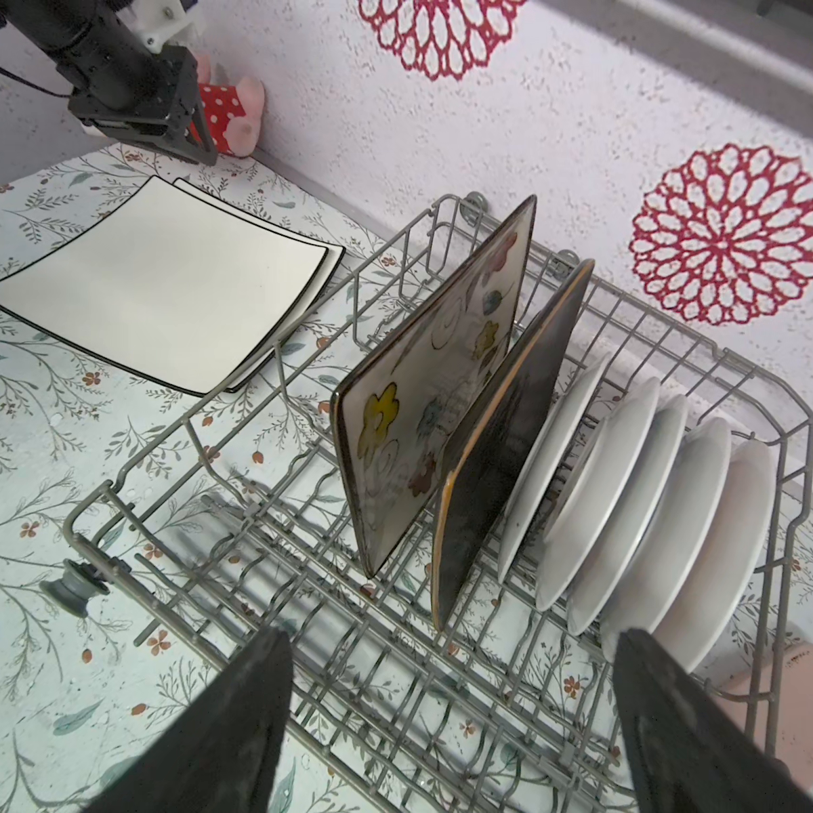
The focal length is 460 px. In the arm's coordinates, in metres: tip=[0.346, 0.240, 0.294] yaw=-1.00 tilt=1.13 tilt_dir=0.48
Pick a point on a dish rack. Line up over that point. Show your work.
Dish rack: at (466, 718)
Where the gripper would land: (379, 733)
Error right in the image ≈ 0.061 m
Error up in the image ≈ 0.008 m
Image right, in the arm's axes = (cos(yaw), sin(yaw)) = (cos(-1.00), sin(-1.00)) = (0.540, -0.841)
Image up, in the arm's axes = (-sin(yaw), cos(yaw)) = (0.841, 0.540)
Move = error right · image right + error up · image up = 0.061 · (0.540, -0.841) + 0.008 · (0.841, 0.540) = (0.040, -0.047) m
New position = tip + move = (0.346, 0.240) + (0.040, -0.047) = (0.386, 0.193) m
Length of the move = √(0.040² + (-0.047)²) = 0.062 m
Lined up before moving (within 0.02 m)? 0.062 ≥ 0.02, so no
